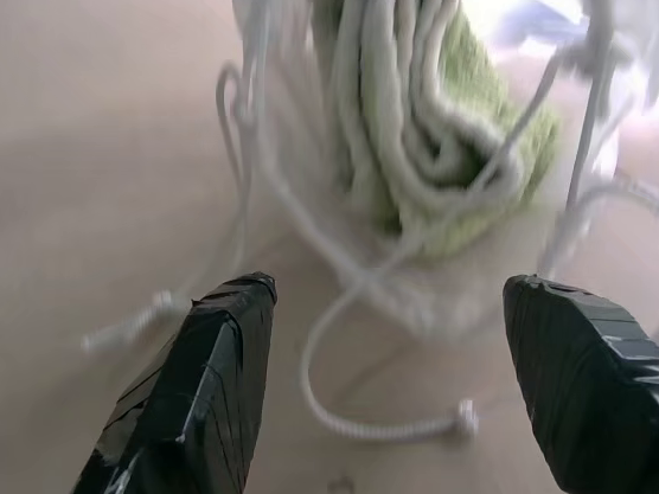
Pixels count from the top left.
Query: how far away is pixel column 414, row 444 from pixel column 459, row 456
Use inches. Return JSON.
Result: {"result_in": 0.6}
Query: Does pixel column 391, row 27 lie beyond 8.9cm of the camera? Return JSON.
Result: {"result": true}
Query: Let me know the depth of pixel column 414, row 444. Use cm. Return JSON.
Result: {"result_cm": 15.3}
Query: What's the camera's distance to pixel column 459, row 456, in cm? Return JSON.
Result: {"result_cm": 15.1}
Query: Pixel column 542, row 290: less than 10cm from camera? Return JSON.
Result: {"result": true}
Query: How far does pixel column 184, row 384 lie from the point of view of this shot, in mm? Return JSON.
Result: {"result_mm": 61}
